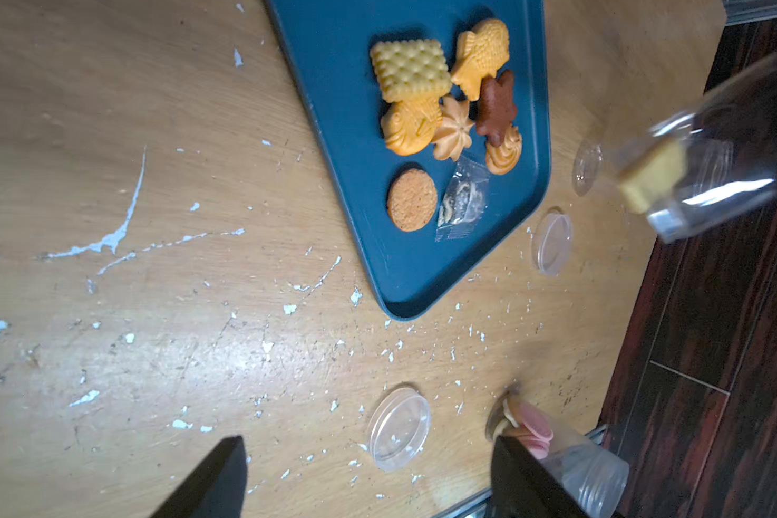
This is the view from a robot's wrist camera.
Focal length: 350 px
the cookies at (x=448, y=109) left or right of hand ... Right.
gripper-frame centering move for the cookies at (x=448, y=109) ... 6 centimetres right / 6 centimetres up.
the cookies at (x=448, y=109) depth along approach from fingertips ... 20 centimetres.
